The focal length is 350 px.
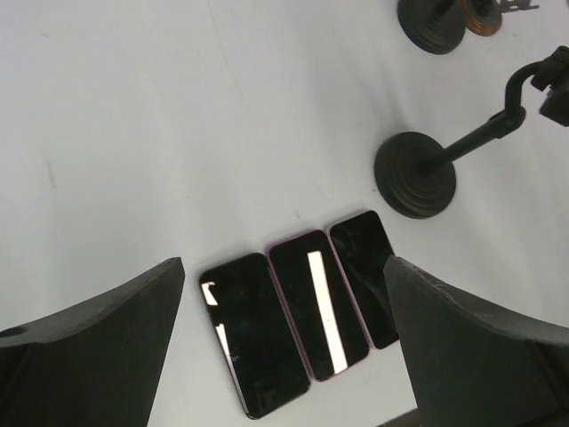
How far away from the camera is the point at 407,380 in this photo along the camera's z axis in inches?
14.96

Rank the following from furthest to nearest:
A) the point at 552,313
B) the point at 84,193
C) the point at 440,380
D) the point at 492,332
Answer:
the point at 552,313 > the point at 84,193 > the point at 440,380 > the point at 492,332

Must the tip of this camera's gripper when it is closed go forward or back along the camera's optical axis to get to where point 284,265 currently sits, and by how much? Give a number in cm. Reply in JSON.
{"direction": "forward", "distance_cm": 20.7}

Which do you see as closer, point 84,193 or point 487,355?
point 487,355

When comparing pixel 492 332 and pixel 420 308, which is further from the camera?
pixel 420 308

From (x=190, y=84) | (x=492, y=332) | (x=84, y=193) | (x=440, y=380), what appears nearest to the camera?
(x=492, y=332)

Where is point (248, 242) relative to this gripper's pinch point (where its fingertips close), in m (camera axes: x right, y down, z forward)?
(-0.038, 0.009, 0.208)

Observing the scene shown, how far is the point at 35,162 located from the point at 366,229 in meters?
0.336

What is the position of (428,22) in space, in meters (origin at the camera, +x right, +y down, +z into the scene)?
(0.202, -0.276, 0.491)

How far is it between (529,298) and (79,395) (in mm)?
538

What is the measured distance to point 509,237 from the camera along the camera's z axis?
472 mm

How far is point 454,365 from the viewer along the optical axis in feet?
0.290

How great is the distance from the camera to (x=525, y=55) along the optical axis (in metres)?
0.569

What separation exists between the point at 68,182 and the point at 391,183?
340 mm

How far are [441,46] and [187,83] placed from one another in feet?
1.196

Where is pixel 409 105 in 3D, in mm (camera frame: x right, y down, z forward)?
(164, -149, 466)

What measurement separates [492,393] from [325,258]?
0.299 m

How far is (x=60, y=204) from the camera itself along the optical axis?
1.019ft

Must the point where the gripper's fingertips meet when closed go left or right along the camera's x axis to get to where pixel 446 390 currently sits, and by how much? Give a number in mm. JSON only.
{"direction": "right", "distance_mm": 45}

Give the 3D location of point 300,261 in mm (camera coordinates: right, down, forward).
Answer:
(13, 47, 362)

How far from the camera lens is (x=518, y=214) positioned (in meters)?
0.487

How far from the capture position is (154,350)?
11.7cm

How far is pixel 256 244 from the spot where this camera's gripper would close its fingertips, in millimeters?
213

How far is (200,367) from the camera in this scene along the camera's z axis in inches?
12.51

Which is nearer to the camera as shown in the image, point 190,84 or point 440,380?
point 440,380

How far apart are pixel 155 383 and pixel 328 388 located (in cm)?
27.4

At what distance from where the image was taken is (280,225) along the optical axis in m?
0.372
